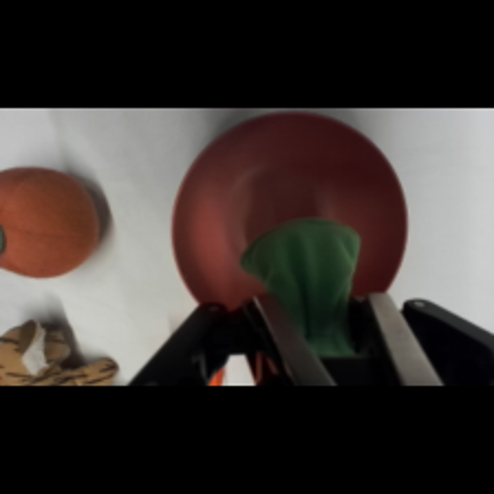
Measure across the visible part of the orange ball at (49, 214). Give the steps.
Real size ≈ 8.6 cm
Endpoints: (49, 170), (49, 276)
Size in the image = 276 - 170 = 106 px
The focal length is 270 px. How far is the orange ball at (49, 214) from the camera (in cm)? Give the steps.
Depth = focal length × real size / size in the image = 270 × 8.6 / 106 = 21.9 cm
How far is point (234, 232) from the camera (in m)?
0.249
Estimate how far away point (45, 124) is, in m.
0.239
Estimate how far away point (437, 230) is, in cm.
25.2
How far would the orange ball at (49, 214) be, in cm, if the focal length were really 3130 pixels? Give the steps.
Depth = focal length × real size / size in the image = 3130 × 8.6 / 106 = 253.9 cm
